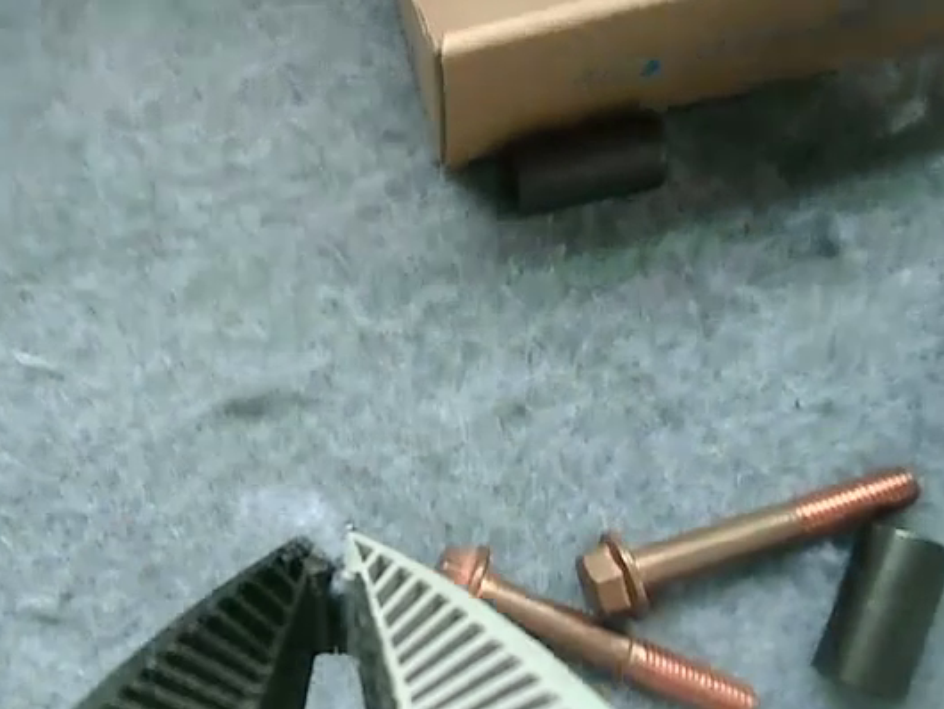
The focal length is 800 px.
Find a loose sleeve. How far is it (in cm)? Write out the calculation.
Pixel: (882, 611)
Edge pixels: (855, 691), (911, 532)
Span in the image = sqrt((911 - 855)^2 + (691 - 532)^2) = 169 px
Real span ≈ 3.5 cm
Distance = focal length * real span / span in the image = 800 * 3.5 / 169 = 16.6 cm
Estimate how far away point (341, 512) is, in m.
0.193
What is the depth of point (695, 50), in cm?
16.9
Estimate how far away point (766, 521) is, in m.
0.174
